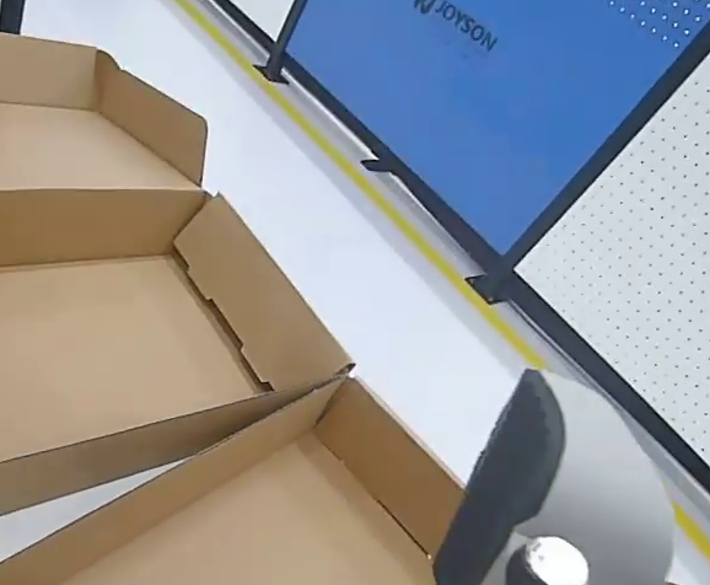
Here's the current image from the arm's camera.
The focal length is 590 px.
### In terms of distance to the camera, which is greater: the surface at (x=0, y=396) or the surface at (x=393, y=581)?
The surface at (x=393, y=581)

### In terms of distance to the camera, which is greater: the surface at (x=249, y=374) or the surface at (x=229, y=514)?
The surface at (x=249, y=374)

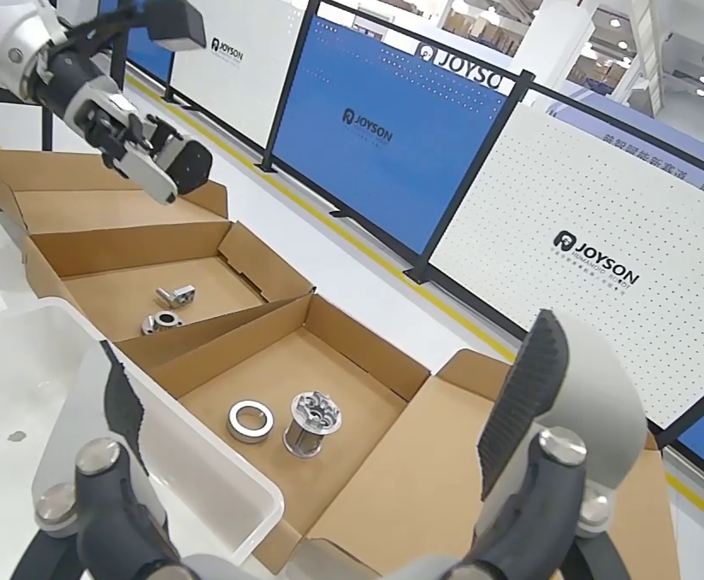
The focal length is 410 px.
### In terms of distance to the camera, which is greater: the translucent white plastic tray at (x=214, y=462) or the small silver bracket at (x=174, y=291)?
The small silver bracket

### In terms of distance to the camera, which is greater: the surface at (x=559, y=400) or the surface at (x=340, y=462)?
The surface at (x=340, y=462)

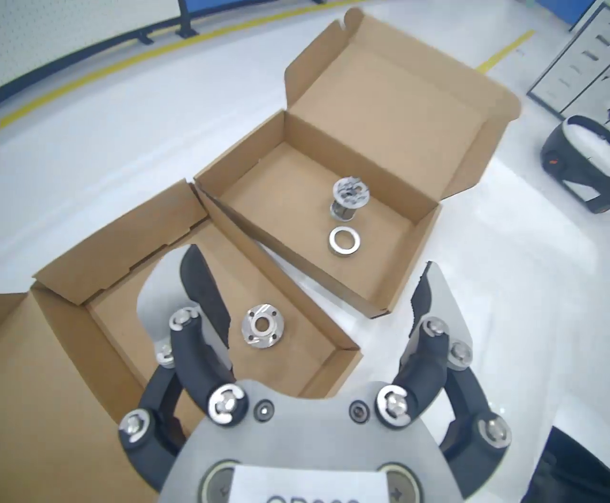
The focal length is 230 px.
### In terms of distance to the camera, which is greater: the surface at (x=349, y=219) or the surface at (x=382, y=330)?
The surface at (x=349, y=219)

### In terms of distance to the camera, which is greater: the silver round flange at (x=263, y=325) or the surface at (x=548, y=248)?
The surface at (x=548, y=248)

